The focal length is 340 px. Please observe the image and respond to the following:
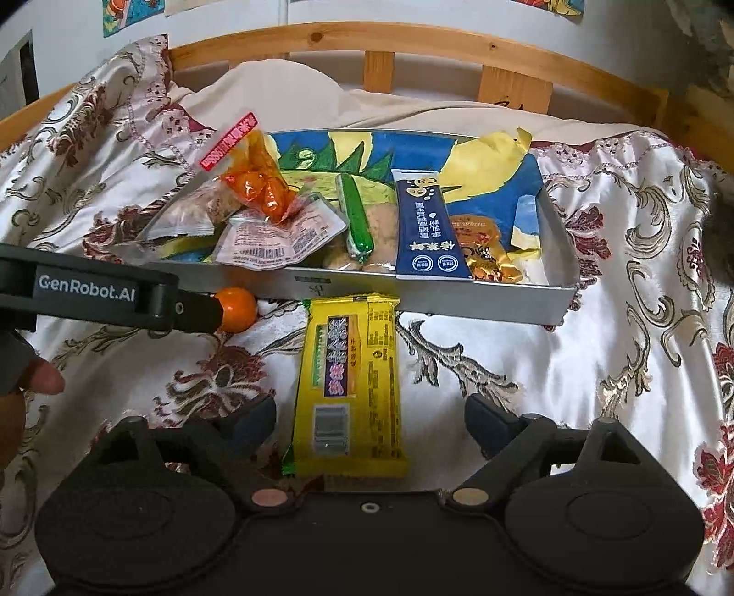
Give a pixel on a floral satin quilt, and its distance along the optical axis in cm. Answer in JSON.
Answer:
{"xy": [620, 358], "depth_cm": 18.6}

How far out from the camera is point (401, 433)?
0.152 metres

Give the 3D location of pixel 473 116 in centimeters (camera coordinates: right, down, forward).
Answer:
(14.4, -28.0, 40.7)

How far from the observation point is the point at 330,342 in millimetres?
187

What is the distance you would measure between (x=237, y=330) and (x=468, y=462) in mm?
165

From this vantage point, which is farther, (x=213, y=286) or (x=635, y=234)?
(x=635, y=234)

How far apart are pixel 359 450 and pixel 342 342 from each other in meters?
0.062

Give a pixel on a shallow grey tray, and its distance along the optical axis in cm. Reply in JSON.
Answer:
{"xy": [482, 305], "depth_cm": 20.6}

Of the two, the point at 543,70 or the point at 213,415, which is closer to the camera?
the point at 213,415

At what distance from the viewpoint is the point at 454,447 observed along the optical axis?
15.9cm

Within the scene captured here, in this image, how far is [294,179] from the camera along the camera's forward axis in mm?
359

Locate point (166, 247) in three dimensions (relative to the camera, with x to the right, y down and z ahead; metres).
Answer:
(-0.168, -0.056, 0.242)

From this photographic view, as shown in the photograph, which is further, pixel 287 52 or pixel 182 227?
pixel 287 52

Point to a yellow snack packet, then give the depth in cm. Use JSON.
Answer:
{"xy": [351, 385], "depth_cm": 16.7}

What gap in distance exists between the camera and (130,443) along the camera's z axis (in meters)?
0.070

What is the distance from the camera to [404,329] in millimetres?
206

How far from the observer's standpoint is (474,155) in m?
0.350

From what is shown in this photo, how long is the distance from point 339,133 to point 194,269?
259 mm

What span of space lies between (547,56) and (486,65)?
0.340 feet

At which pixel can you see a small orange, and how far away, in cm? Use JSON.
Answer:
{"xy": [239, 310], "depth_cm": 22.0}

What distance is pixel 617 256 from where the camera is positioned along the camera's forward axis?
252 mm

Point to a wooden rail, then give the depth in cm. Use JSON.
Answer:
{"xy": [413, 51], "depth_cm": 42.2}
